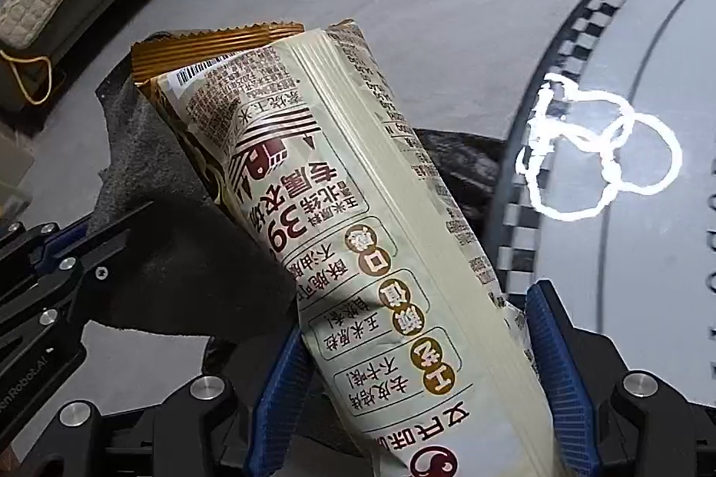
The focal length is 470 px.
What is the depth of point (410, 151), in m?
0.111
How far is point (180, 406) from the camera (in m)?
0.066
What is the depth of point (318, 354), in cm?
9.1
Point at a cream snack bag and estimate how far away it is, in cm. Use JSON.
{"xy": [365, 283], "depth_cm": 9.0}
